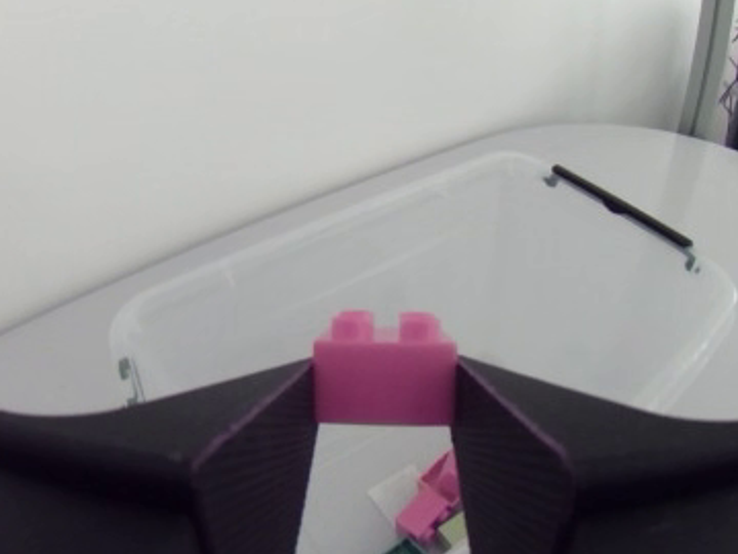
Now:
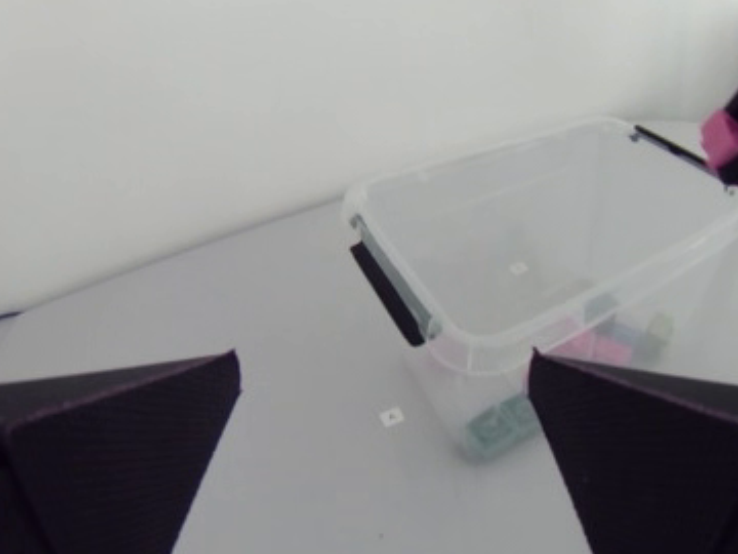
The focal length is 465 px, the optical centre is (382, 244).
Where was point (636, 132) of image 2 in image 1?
[554, 174]
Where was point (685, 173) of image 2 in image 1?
[630, 237]
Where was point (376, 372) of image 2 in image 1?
hidden
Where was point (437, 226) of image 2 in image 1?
[261, 340]
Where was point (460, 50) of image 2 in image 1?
[327, 54]
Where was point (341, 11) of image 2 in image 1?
[172, 17]
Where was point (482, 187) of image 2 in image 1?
[324, 279]
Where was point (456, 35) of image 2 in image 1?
[321, 37]
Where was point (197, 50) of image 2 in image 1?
[2, 85]
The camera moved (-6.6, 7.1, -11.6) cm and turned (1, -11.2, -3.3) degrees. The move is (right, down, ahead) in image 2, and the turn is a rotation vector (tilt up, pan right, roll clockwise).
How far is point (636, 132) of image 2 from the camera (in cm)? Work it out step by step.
Match in image 1: (554, 174)
Lens distortion: too large to triangulate
Depth by eye: about 38.2 cm
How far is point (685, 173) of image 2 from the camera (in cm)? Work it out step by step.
Match in image 1: (630, 237)
Lens distortion: too large to triangulate
Depth by eye: about 33.9 cm
